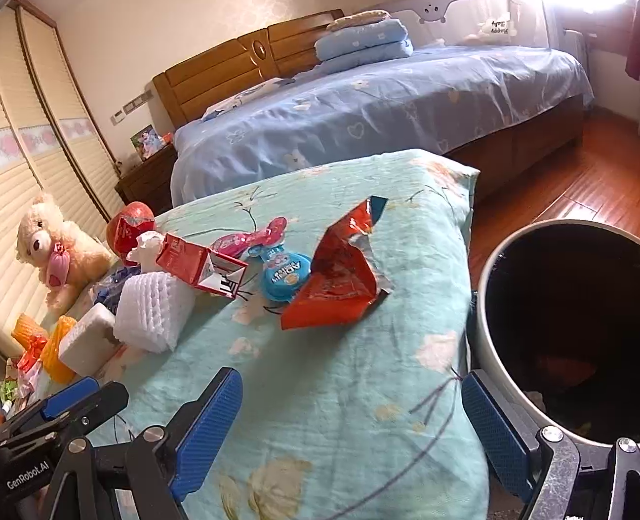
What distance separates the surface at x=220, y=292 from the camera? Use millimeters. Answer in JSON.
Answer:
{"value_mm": 237}
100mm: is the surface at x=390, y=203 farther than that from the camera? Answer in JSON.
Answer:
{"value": true}
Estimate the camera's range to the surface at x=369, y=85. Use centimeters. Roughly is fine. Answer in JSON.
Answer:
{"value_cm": 62}
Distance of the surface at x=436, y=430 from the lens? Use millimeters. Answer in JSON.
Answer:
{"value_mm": 116}
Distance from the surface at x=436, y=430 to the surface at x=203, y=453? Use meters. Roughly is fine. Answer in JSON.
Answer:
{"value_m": 0.10}
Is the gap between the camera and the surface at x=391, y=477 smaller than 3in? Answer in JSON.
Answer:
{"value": false}
